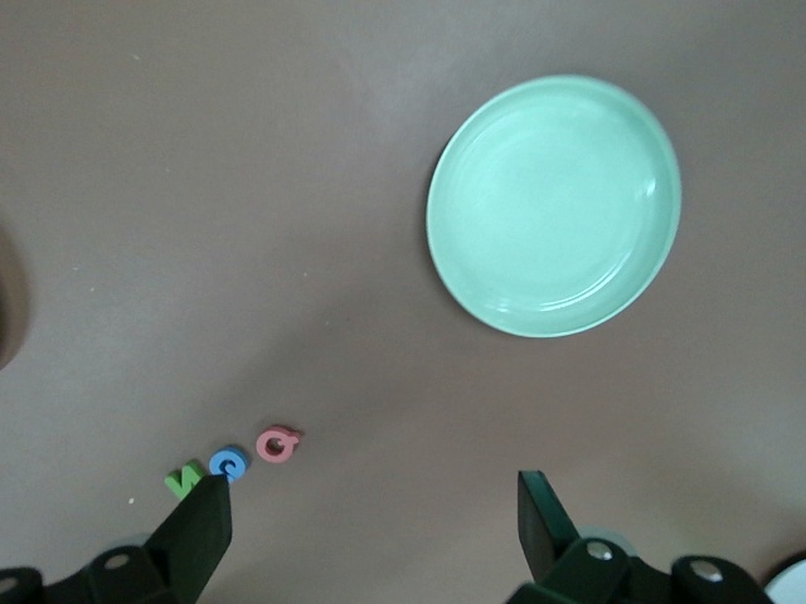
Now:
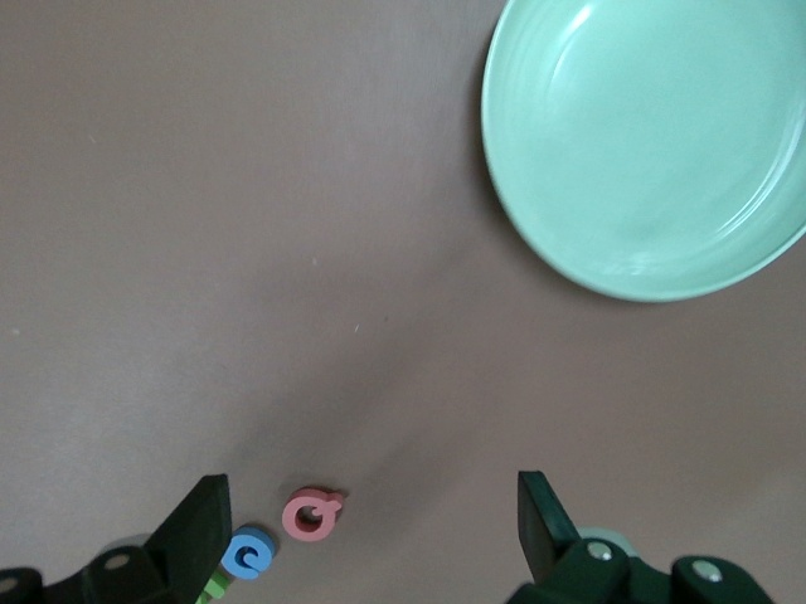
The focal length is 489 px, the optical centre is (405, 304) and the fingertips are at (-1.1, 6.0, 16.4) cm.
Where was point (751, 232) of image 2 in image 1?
[597, 300]
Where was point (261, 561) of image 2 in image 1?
[237, 471]
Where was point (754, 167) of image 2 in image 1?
[603, 261]
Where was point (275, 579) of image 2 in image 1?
[245, 484]
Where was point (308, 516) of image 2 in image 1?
[274, 445]
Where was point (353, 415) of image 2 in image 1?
[315, 380]
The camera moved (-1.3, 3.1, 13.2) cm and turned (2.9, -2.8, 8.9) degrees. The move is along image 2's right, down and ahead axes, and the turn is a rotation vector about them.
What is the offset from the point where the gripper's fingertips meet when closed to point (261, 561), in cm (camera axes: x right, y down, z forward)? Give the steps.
In image 1: (237, 471)
Lens distortion: small
With the camera's turn undone = (237, 471) rotated by (-2.9, 2.8, -8.9) degrees = (290, 519)
Parallax in y = 519 - 561 = -42 px
Pixels from centre = 519 - 304 = 215 px
Depth = (focal length * move down - pixels from centre * move ahead) / parallax = (489 * 3.1 - 215 * 13.2) / (-42) = (1515.9 - 2838) / (-42) = -1322.1 / (-42) = 31.5 cm
Right of the camera ~ -9.4 cm
Down from the camera ~ 16.9 cm
Offset = (right, down, depth) - fingertips = (-9.4, 16.9, 31.5) - (-1.1, 6.0, 16.4) = (-8.3, 10.9, 15.1) cm
Would the fingertips close on that exact spot? no
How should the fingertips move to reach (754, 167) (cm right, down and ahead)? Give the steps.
In image 1: (603, 261)
Lens distortion: small
With the camera's turn undone = (603, 261) rotated by (-2.9, 2.8, -8.9) degrees = (623, 253)
Parallax in x = 623 - 754 = -131 px
Pixels from centre = 623 - 405 = 218 px
Depth = (focal length * move right - pixels from centre * move ahead) / parallax = (489 * (-1.3) - 218 * 13.2) / (-131) = (-635.7 - 2877.6) / (-131) = -3513.3 / (-131) = 26.8 cm
Right of the camera ~ 19.4 cm
Down from the camera ~ -7.6 cm
Offset = (right, down, depth) - fingertips = (19.4, -7.6, 26.8) - (-1.1, 6.0, 16.4) = (20.5, -13.6, 10.4) cm
Would the fingertips close on that exact spot? no
